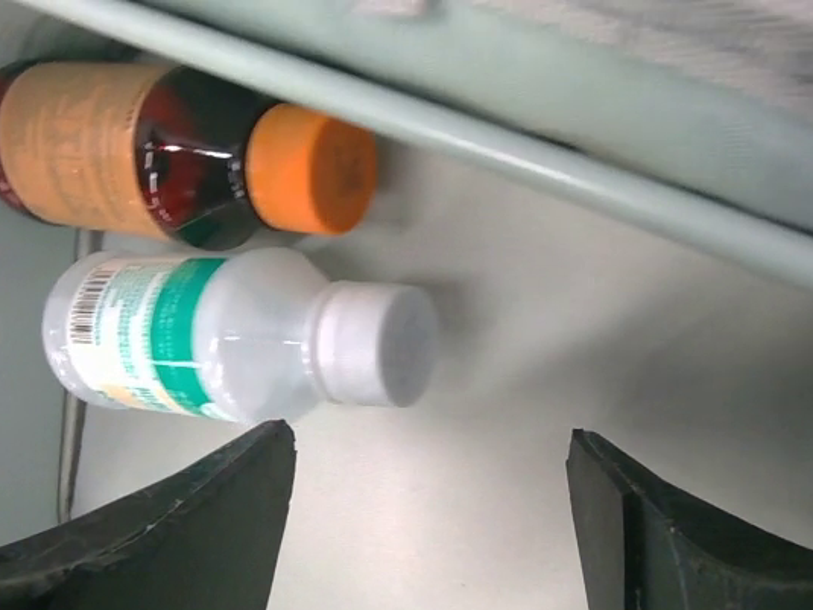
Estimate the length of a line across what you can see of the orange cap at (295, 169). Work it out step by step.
Physical span ≈ 3.0 cm
Edge pixels: (245, 157), (374, 189)
Apparent span = sqrt((374 - 245)^2 + (189 - 157)^2) = 133 px
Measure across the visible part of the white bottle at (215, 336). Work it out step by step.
Physical span ≈ 10.4 cm
Edge pixels: (43, 340), (438, 332)
Apparent span = sqrt((438 - 43)^2 + (340 - 332)^2) = 395 px
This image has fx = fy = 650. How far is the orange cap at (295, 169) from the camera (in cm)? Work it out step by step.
Distance from the camera = focal length * physical span / apparent span = 650 * 3.0 / 133 = 14.7 cm
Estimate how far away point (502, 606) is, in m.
0.184
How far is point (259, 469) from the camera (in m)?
0.123
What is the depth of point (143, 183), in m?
0.144
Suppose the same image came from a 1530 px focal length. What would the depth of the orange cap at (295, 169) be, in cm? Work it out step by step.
Distance from the camera = focal length * physical span / apparent span = 1530 * 3.0 / 133 = 34.5 cm
